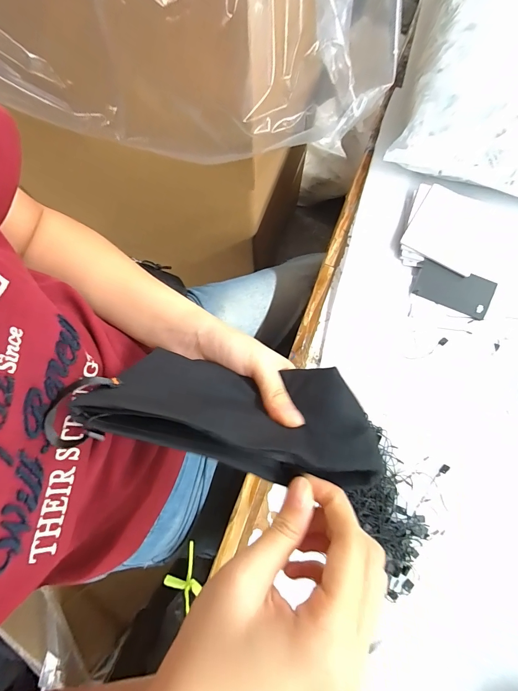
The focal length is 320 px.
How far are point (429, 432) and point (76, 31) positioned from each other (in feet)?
1.950

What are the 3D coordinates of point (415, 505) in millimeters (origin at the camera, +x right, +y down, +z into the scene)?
(166, 169, 341)

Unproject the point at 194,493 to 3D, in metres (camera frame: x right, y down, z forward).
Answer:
(-0.077, 0.177, 0.388)

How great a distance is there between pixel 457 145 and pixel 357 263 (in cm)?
18.8

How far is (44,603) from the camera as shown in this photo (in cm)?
50.8

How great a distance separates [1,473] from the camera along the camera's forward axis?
0.174 metres

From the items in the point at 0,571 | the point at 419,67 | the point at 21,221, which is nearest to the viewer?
the point at 0,571

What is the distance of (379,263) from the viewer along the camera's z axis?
1.394 ft

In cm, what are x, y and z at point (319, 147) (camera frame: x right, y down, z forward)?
(19.7, -64.4, 104.8)

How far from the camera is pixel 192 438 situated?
0.192 meters

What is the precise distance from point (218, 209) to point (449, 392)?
18.71 inches

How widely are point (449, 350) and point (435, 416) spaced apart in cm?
8.2

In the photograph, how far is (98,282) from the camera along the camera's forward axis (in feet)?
0.958

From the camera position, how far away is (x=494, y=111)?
40.2 centimetres

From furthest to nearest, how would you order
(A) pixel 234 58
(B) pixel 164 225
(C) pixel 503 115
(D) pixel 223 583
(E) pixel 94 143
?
(B) pixel 164 225 > (E) pixel 94 143 > (C) pixel 503 115 > (A) pixel 234 58 > (D) pixel 223 583

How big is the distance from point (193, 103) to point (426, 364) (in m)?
0.412

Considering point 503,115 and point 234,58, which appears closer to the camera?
point 234,58

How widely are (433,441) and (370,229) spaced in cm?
27.8

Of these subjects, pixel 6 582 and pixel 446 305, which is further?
pixel 446 305

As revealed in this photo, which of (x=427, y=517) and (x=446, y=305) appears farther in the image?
(x=446, y=305)

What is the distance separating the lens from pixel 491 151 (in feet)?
1.306

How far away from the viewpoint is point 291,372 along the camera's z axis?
257mm

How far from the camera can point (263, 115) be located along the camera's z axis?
1.235 ft
